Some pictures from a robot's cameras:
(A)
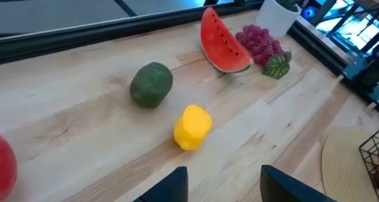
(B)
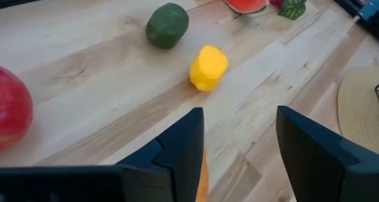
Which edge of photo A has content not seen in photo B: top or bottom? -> top
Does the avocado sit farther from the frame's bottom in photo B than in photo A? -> yes
